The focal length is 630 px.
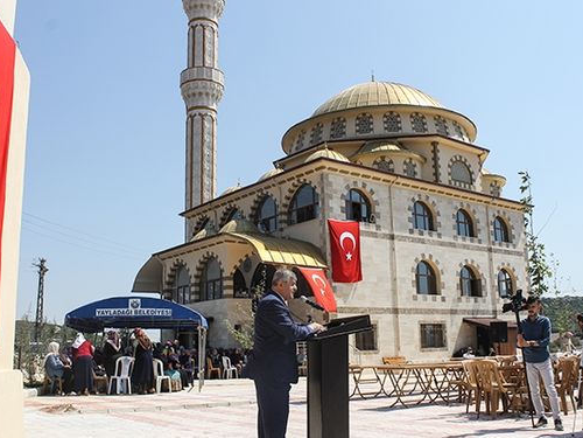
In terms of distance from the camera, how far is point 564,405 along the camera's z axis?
9.22m

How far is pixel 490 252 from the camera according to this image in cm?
2966

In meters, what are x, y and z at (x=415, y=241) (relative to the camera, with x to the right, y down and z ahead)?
(5.29, 0.94, 26.45)

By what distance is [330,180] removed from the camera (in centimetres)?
2405

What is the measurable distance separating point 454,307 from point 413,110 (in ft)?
33.0

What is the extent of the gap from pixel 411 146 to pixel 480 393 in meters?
21.8

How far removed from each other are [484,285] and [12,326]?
26.0 metres

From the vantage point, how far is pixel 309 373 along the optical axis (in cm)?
476

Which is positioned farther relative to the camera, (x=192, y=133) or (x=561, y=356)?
(x=192, y=133)

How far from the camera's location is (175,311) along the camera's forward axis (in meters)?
16.9

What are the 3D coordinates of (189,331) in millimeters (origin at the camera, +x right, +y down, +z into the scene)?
(-3919, 4310, 24319)

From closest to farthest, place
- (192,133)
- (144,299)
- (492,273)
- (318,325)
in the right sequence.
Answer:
(318,325) < (144,299) < (492,273) < (192,133)

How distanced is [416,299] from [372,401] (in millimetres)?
13967

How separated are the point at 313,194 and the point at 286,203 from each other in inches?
62.2

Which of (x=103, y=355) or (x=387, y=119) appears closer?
(x=103, y=355)

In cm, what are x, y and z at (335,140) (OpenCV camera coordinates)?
(216, -385, 3076)

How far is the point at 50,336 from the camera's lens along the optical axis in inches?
1266

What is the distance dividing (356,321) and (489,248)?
2653cm

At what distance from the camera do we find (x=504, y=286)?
30279 millimetres

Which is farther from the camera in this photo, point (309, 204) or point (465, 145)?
point (465, 145)

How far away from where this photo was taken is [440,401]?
11.9m

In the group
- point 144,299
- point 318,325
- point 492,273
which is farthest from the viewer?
point 492,273

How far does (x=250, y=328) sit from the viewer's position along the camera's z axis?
23.6 metres
